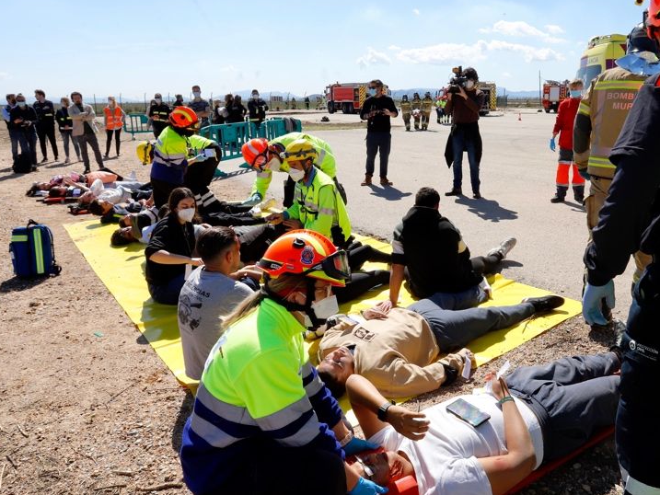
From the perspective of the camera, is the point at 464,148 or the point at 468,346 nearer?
the point at 468,346

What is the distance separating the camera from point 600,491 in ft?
8.92

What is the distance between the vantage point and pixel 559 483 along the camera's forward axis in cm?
281

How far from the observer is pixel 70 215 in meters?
11.0

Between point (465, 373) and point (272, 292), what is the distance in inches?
80.4

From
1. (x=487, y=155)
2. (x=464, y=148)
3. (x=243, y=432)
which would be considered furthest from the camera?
(x=487, y=155)

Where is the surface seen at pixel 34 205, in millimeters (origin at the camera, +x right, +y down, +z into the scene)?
(-5759, -840, 12039)

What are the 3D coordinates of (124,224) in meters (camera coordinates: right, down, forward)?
(-3.03, -0.36, 8.94)

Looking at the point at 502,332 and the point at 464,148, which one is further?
the point at 464,148

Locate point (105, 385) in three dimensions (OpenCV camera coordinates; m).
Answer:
(-1.69, 1.05, 4.58)

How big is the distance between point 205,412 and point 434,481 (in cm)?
112

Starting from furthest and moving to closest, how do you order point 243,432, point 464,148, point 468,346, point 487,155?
point 487,155, point 464,148, point 468,346, point 243,432

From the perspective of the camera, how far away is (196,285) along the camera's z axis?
3.99 m

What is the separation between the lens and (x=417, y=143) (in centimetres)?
1947

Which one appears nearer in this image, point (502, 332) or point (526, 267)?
point (502, 332)

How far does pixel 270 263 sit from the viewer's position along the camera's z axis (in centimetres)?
246

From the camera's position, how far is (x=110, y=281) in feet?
23.2

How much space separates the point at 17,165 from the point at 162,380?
46.9 feet

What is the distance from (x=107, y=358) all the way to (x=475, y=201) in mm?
6222

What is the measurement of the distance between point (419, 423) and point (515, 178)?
951 centimetres

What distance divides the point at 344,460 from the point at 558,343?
2.40 m

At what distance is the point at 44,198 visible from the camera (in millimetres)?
12330

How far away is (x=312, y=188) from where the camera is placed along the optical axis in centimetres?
586
